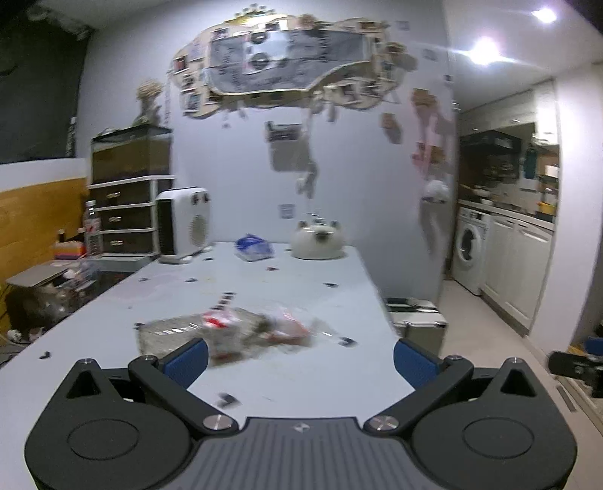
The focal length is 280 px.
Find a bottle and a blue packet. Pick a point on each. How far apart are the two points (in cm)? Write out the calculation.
Bottle: pixel (91, 216), depth ~ 84.4 cm
Blue packet: pixel (252, 247), depth ~ 87.1 cm
Offset in the image plane ~ 66.7 cm
Depth offset = 87.1 - 84.4 = 2.7 cm
Distance = sqrt(offset in the image plane**2 + depth offset**2) = sqrt(66.7**2 + 2.7**2) = 66.8 cm
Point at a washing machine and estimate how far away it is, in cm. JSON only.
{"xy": [472, 228], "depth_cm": 243.5}
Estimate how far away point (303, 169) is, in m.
1.013
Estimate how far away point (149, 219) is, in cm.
88.4
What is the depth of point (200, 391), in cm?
33.6
